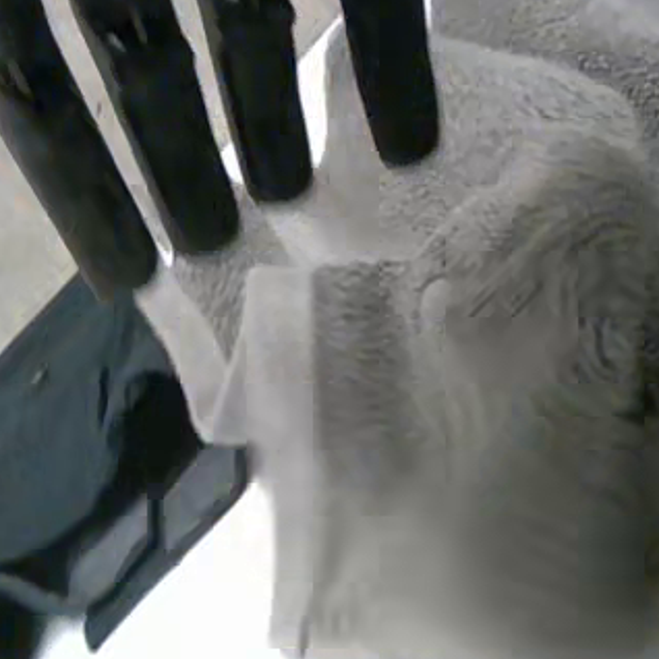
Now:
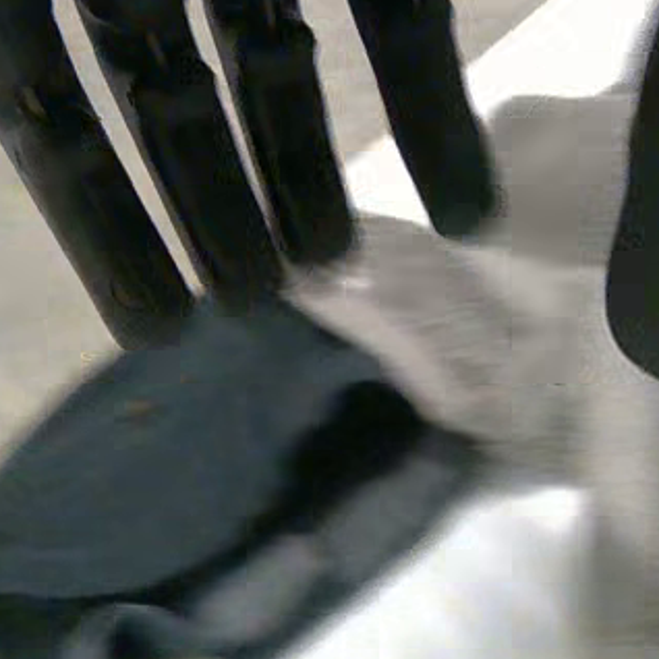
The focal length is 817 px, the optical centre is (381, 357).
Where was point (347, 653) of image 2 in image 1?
[158, 615]
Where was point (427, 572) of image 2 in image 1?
[221, 541]
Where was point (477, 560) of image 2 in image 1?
[254, 530]
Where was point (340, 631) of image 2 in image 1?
[158, 593]
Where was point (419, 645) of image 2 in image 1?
[203, 610]
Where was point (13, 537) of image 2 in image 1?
out of view
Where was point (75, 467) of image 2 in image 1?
out of view
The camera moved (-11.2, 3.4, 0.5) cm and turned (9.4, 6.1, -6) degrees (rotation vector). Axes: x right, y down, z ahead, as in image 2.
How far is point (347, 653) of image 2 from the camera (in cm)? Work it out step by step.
In image 1: (158, 615)
Lens distortion: small
Without the rotation = (158, 615) rotated by (-9.4, -6.1, 6) degrees = (6, 752)
Disparity in x = 6 - 347 = -341 px
Pixels from centre = 6 - 381 = -375 px
Depth = (focal length × move right - pixels from centre × move ahead) / disparity = (817 × (-11.2) - (-375) × 0.5) / (-341) = (-9150.4 - (-187.5)) / (-341) = -8962.9 / (-341) = 26.3 cm
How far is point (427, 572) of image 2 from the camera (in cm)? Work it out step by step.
In image 1: (221, 541)
Lens distortion: small
Without the rotation = (221, 541) rotated by (-9.4, -6.1, 6) degrees = (90, 672)
Disparity in x = 90 - 427 = -337 px
Pixels from centre = 90 - 381 = -291 px
Depth = (focal length × move right - pixels from centre × move ahead) / disparity = (817 × (-11.2) - (-291) × 0.5) / (-337) = (-9150.4 - (-145.5)) / (-337) = -9004.9 / (-337) = 26.7 cm
